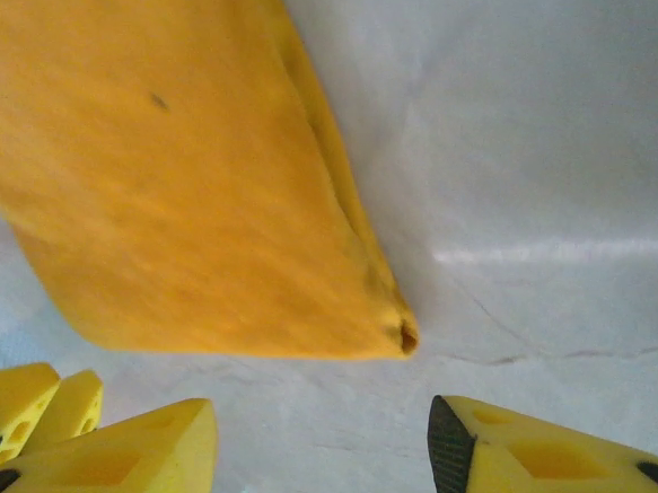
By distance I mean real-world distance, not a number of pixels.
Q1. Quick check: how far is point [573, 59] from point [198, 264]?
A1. 128 mm.

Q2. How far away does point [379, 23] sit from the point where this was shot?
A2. 101 mm.

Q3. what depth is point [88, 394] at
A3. 252 mm.

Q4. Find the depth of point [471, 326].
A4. 139 mm.

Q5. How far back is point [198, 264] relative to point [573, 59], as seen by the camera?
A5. 73 mm.

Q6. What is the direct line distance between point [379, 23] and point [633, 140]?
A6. 59 mm.

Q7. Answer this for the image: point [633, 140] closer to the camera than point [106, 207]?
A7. Yes.

